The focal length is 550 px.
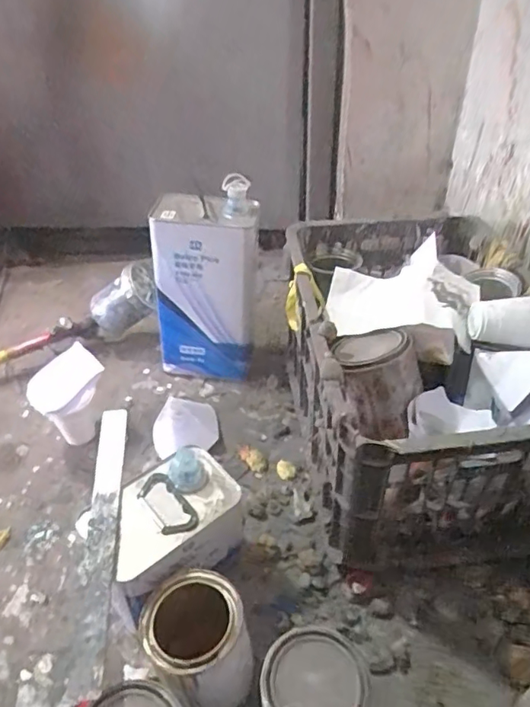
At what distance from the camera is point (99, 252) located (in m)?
1.393

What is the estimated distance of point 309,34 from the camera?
2.882ft

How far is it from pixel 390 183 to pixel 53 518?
88.5 cm

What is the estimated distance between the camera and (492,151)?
1.080 meters

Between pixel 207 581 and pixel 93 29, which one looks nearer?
pixel 207 581

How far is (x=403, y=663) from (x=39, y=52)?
128.7cm

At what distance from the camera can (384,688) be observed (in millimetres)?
654

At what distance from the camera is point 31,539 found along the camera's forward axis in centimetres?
78.9

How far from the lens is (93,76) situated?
1.186 meters

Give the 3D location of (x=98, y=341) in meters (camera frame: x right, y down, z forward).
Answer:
(-0.340, -0.024, 1.115)

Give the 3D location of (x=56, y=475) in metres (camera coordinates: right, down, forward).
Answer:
(-0.337, 0.196, 0.884)

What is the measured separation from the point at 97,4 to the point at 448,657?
4.018 feet

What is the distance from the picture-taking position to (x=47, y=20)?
3.553 ft

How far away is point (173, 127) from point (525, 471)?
1071 millimetres

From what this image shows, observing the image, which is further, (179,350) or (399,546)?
(179,350)

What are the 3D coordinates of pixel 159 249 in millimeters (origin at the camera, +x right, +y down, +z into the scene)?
(-169, -167, 876)

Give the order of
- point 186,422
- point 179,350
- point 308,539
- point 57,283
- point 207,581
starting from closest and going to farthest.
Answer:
point 207,581
point 308,539
point 186,422
point 179,350
point 57,283

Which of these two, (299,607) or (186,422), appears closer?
(299,607)

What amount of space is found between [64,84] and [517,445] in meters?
1.160

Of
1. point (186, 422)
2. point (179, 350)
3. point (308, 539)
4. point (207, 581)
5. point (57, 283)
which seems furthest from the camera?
point (57, 283)

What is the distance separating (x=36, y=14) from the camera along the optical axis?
3.535 ft

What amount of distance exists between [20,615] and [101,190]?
96.6 cm

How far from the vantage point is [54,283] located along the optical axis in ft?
4.352
